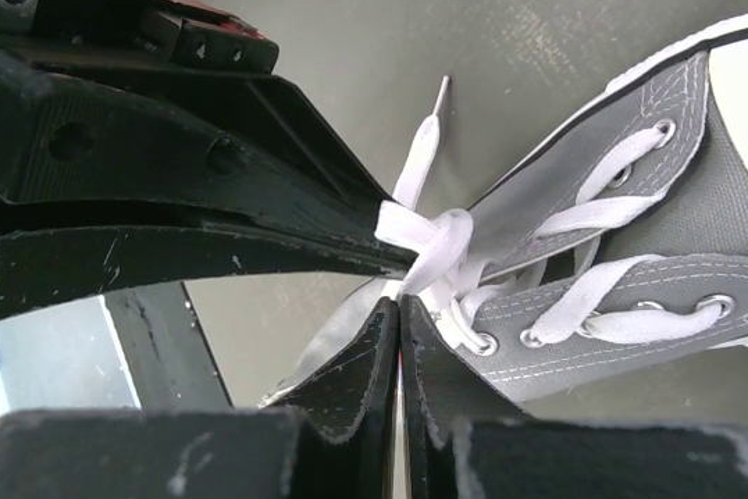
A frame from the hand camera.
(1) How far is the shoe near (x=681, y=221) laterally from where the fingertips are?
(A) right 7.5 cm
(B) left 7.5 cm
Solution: (A)
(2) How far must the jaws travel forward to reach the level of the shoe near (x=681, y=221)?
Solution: 1.4 cm.
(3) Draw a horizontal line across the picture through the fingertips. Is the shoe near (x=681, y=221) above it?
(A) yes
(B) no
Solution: (A)
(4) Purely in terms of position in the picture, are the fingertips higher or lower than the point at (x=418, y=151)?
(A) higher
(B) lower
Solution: (B)
